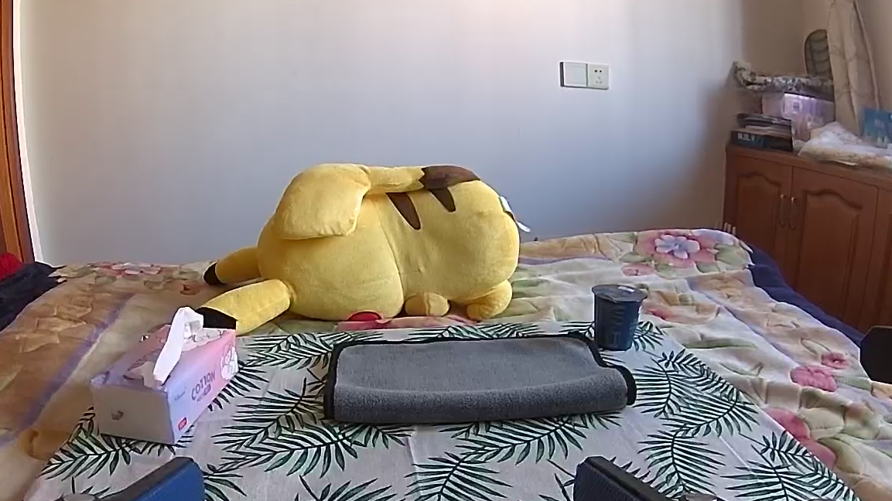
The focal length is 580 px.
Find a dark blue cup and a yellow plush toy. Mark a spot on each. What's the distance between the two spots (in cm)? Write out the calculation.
Dark blue cup: pixel (618, 316), depth ≈ 63.0 cm
Yellow plush toy: pixel (388, 249), depth ≈ 79.5 cm
Offset in the image plane ≈ 28.3 cm
Depth offset = 79.5 - 63.0 = 16.5 cm
Distance = √(offset in the image plane² + depth offset²) = √(28.3² + 16.5²) = 32.8 cm
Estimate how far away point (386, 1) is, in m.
1.553
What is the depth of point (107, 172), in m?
1.681
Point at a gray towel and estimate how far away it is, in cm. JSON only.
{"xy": [477, 376], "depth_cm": 56.3}
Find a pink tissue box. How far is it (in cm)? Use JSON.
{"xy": [168, 384], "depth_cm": 45.9}
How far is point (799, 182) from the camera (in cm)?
137.5
